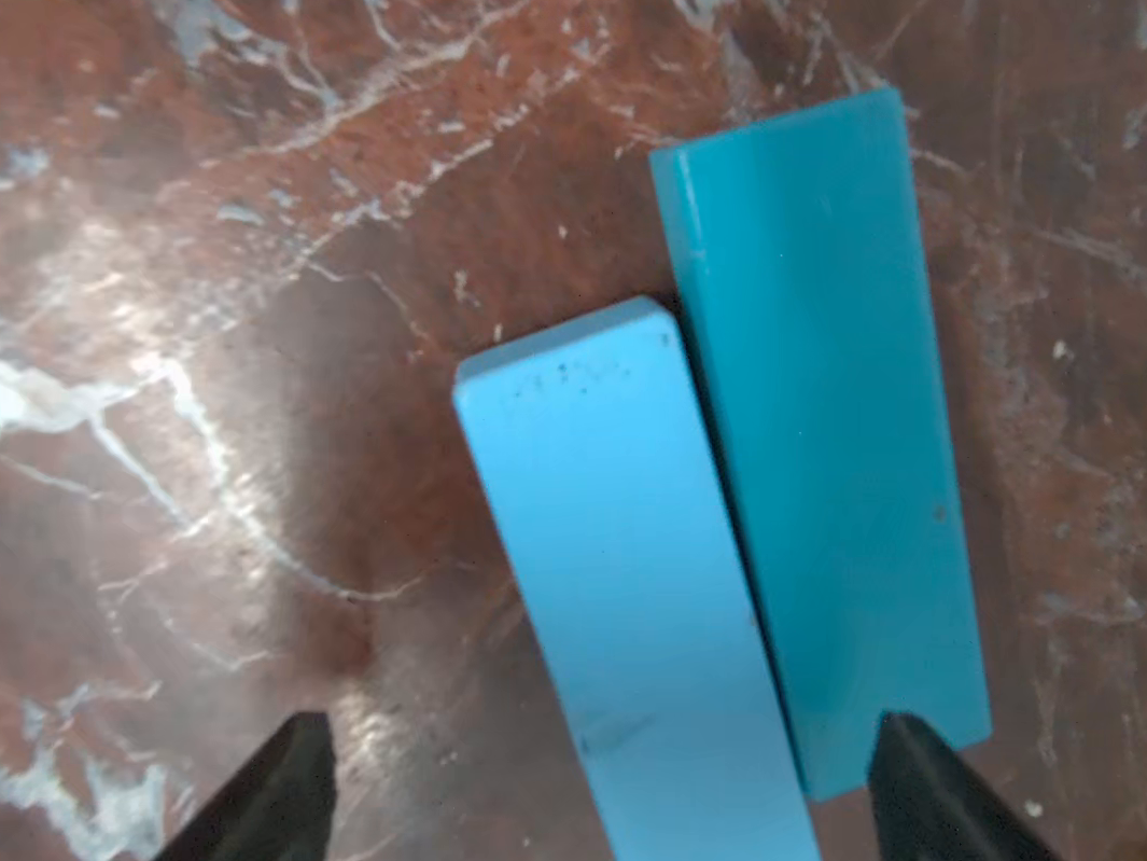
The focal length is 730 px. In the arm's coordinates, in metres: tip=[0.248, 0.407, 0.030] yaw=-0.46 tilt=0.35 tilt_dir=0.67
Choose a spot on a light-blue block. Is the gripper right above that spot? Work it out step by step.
Light-blue block: pixel (574, 402)
Spot straight below the gripper: (600, 722)
Offset right in the picture ≈ -0.004 m
Offset up in the picture ≈ 0.042 m
Picture right, in the arm's axes = (cos(yaw), sin(yaw)) = (cos(-0.46), sin(-0.46)) = (0.896, -0.444)
Picture up, in the arm's axes = (-sin(yaw), cos(yaw)) = (0.444, 0.896)
Move = offset right × picture right + offset up × picture up = -0.004 × (0.896, -0.444) + 0.042 × (0.444, 0.896) = (0.015, 0.039) m
Goal = tip + move = (0.248, 0.407) + (0.015, 0.039) = (0.263, 0.446) m
Distance to move = √(0.015² + 0.039²) = 0.042 m
Lined up (within 0.02 m)? 0.042 ≥ 0.02, so no
